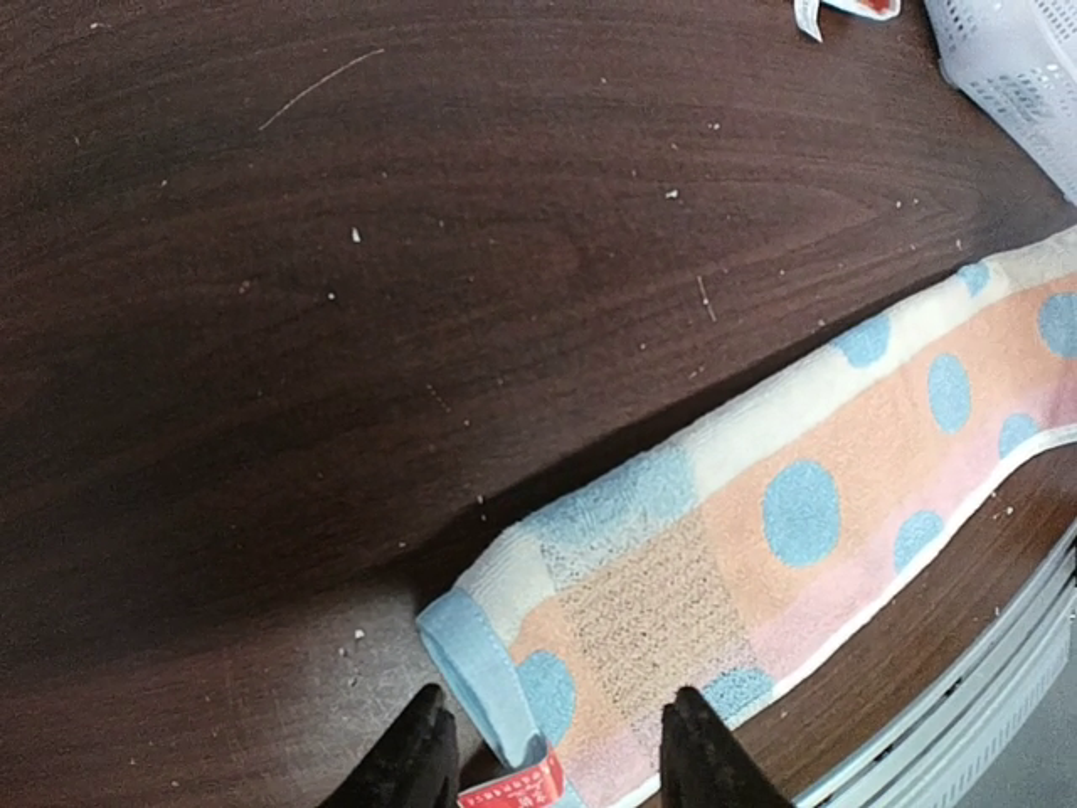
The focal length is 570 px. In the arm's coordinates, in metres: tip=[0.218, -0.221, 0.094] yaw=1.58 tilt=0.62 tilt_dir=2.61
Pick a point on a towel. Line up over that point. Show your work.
Towel: at (727, 556)
Spot straight below the gripper: (483, 630)
Offset right in the picture: about 0.096 m
Offset up in the picture: about 0.013 m
Picture right, in the arm's axes = (cos(yaw), sin(yaw)) = (cos(1.58), sin(1.58)) = (-0.009, 1.000)
Picture up, in the arm's axes = (-sin(yaw), cos(yaw)) = (-1.000, -0.009)
Move = offset right * picture right + offset up * picture up = 0.096 * (-0.009, 1.000) + 0.013 * (-1.000, -0.009) = (-0.014, 0.096) m
Target = tip + move = (0.218, -0.221) + (-0.014, 0.096) = (0.204, -0.125) m
Length of the move = sqrt((-0.014)^2 + 0.096^2) = 0.097 m
Lined up before moving (within 0.02 m)? 0.097 >= 0.02, so no
